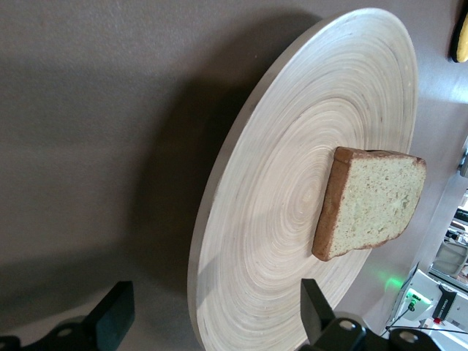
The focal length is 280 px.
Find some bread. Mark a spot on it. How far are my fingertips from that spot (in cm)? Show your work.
Where the fingertips would meet: pixel (218, 285), depth: about 16.4 cm
Bread: pixel (374, 186), depth: about 28.3 cm
Ahead = object depth - fingertip depth = 28.3 - 16.4 = 11.9 cm
Right of the fingertips: about 14.9 cm
Down from the fingertips: about -5.4 cm
Straight-line distance = sqrt(ahead^2 + right^2 + down^2) = sqrt(11.9^2 + 14.9^2 + (-5.4)^2) = 19.8 cm
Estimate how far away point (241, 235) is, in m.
0.19
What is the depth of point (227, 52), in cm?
15.9
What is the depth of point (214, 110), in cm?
16.7
